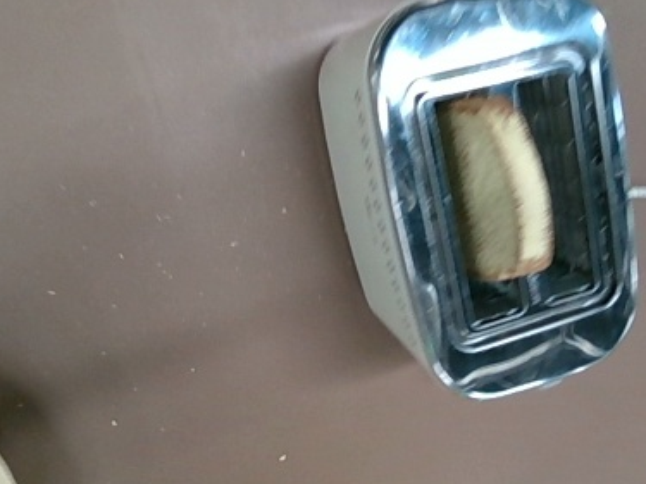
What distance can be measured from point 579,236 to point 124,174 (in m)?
0.333

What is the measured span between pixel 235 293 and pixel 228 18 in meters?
0.213

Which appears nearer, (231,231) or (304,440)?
(231,231)

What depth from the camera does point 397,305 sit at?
44.1 cm

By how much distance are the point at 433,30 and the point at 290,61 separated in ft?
0.612

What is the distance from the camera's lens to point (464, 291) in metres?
0.396

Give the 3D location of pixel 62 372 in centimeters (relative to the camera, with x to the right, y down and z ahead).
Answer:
(-20.3, 10.3, 54.0)

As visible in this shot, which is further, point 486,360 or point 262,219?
point 262,219

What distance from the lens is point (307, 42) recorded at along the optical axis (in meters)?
0.526

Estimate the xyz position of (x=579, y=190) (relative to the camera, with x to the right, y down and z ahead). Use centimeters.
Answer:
(16.0, -3.2, 40.4)

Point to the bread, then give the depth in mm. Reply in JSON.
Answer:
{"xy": [498, 190], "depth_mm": 358}

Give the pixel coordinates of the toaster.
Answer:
(355, 183)

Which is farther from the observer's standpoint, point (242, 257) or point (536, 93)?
point (242, 257)

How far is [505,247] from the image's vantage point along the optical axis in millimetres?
369

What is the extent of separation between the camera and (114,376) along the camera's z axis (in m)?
0.547

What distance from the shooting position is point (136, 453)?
56.2 centimetres

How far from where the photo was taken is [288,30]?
522 mm

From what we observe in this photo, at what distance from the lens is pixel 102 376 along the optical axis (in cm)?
54.5

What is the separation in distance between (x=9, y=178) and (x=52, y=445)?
214 mm
